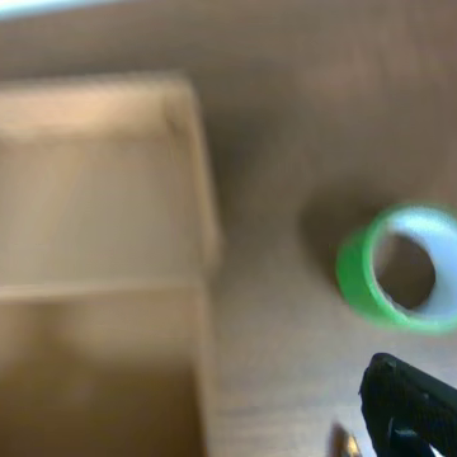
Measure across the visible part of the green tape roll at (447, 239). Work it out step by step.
Actual span ≈ 9.3 cm
Edges: (401, 326), (427, 206)
Span in the image = √((427 − 401)² + (326 − 206)²) = 123 px
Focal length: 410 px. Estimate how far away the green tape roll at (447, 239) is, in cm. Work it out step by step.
Depth = focal length × actual span / span in the image = 410 × 9.3 / 123 = 31.0 cm
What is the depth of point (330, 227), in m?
0.36
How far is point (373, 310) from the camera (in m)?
0.32
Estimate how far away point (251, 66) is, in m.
0.40
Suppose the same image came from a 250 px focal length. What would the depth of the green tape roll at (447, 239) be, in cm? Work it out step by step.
Depth = focal length × actual span / span in the image = 250 × 9.3 / 123 = 18.9 cm
